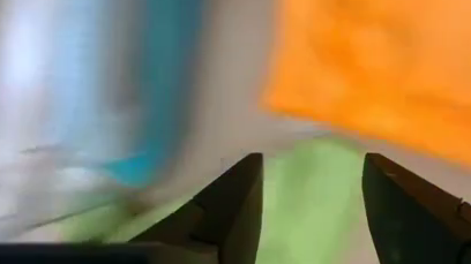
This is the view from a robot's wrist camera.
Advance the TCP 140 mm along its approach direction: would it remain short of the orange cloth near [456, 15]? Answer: nope
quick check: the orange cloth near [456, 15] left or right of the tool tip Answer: Right.
